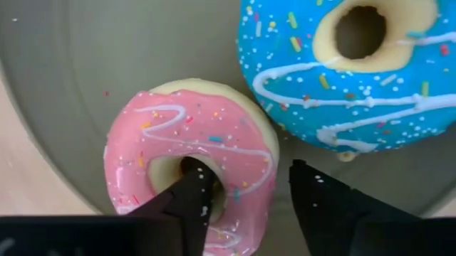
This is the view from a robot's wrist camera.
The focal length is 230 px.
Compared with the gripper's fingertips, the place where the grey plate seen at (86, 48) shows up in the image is higher.
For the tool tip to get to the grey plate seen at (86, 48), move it 0.08 m left, 0.05 m up and 0.03 m forward.
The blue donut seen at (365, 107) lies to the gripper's right.
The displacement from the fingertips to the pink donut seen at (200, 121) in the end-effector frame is 0.02 m left, 0.03 m up and 0.02 m back.
